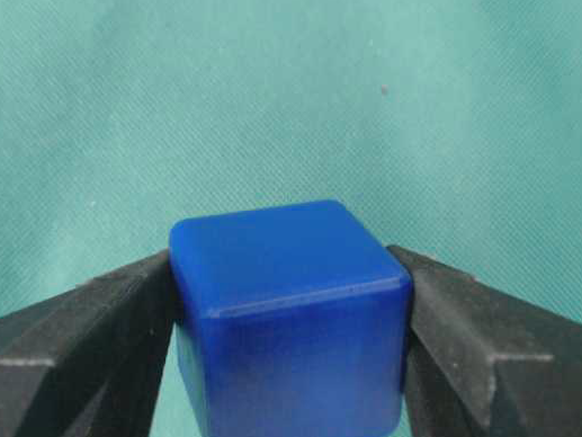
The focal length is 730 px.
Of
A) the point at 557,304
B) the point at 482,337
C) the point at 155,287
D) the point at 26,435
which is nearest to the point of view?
the point at 26,435

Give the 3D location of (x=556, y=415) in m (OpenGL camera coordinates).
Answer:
(0.029, -0.022, -0.080)

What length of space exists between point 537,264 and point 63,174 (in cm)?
15.1

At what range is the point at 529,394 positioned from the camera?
0.09 meters

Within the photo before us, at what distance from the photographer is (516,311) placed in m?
0.11

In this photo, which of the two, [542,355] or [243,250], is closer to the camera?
[542,355]

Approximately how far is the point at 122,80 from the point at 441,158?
0.347ft

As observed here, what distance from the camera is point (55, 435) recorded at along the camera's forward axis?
0.09 m

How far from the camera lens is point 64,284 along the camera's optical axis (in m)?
0.23

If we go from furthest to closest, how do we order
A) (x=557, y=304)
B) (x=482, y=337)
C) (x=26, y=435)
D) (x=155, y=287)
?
(x=557, y=304) > (x=155, y=287) > (x=482, y=337) > (x=26, y=435)

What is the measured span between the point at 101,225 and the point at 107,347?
13.0cm

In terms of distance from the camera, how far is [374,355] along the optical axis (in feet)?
0.43

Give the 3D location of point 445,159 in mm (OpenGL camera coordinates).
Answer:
(49, 19, -235)

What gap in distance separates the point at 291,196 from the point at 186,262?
0.337 feet

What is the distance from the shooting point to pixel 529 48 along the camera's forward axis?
0.24 m

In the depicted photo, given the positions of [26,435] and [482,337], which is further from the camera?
[482,337]

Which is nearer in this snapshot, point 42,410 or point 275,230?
point 42,410

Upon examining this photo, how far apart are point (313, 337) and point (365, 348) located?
0.01m

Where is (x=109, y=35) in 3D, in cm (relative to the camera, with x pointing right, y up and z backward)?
(-5.9, 6.0, -24.0)

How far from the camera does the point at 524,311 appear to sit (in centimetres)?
11.2

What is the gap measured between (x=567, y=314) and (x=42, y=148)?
17.2cm

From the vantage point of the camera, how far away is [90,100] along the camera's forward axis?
0.23 m

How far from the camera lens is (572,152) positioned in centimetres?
23.6
